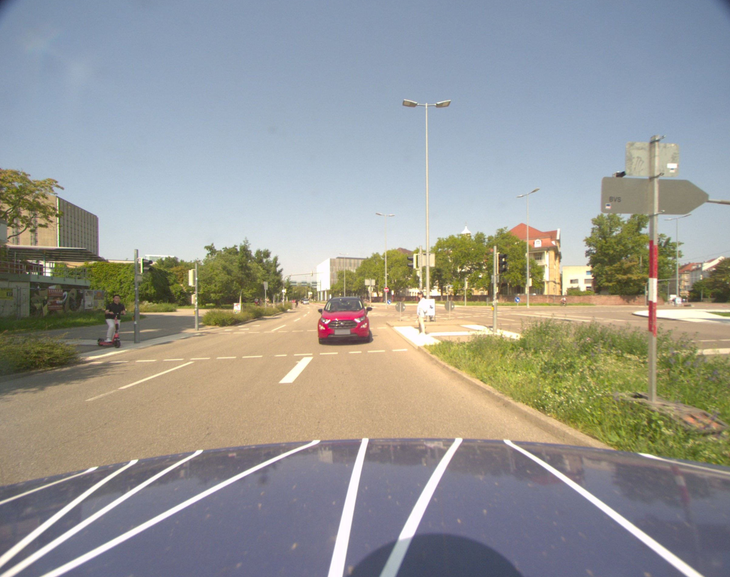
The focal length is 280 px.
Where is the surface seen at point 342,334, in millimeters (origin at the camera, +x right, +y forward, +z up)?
(-710, 8626, -1465)

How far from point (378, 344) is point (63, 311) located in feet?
63.1

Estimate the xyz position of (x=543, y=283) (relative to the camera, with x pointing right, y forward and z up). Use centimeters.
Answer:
(4864, 7527, 123)

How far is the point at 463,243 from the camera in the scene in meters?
72.2

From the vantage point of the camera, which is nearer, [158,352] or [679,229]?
[679,229]

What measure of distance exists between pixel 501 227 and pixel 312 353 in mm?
70977

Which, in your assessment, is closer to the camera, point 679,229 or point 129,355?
point 679,229

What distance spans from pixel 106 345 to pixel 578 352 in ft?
44.6

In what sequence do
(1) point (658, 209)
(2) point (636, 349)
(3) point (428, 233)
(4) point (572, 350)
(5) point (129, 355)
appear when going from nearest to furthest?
(1) point (658, 209)
(2) point (636, 349)
(4) point (572, 350)
(5) point (129, 355)
(3) point (428, 233)

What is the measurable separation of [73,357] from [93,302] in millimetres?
15605

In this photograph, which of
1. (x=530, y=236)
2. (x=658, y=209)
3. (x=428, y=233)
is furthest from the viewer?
(x=530, y=236)

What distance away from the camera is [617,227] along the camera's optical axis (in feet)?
8.84

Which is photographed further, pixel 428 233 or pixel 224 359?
pixel 428 233

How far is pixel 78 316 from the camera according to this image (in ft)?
55.2

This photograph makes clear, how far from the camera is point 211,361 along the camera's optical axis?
25.3 ft

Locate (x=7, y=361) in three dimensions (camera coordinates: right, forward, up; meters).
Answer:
(-7.68, 5.90, -1.57)

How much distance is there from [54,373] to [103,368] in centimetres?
91

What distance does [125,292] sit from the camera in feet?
113

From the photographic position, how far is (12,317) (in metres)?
14.0

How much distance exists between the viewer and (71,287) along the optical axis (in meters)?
18.2

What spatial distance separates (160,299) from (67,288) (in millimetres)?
22301

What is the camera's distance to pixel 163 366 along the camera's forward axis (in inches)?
289

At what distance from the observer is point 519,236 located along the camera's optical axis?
3171 inches
